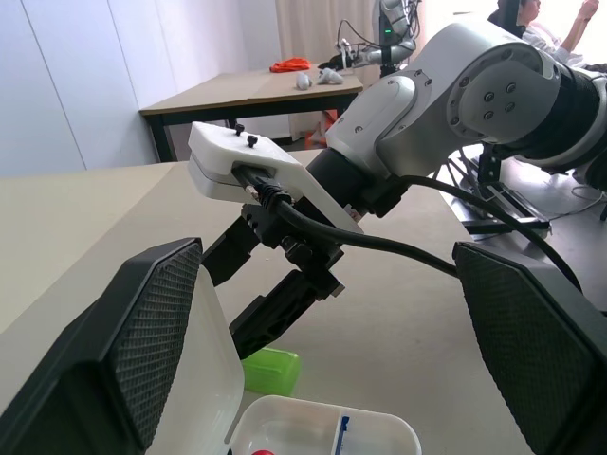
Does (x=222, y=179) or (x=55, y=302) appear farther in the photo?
(x=55, y=302)

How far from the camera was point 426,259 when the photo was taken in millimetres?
168

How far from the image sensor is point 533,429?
0.228 ft

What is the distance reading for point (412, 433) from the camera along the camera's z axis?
0.182 m

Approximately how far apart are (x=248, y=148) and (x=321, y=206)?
4.6 cm

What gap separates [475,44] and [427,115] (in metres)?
0.042

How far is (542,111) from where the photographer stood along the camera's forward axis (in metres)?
0.208

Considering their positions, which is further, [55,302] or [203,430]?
[55,302]

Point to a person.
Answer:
(538,39)

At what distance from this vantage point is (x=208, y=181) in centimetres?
16.7

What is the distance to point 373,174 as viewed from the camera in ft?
0.686

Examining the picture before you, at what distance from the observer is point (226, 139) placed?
17.0 centimetres

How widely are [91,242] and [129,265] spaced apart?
0.431 meters

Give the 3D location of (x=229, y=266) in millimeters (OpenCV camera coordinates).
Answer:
(-46, 25, 241)

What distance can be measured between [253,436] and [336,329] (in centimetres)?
9.1

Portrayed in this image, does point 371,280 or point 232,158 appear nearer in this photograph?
point 232,158

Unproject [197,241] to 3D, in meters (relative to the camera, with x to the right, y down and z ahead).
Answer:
(-0.029, 0.004, 0.105)

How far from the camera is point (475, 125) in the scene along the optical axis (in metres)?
0.203
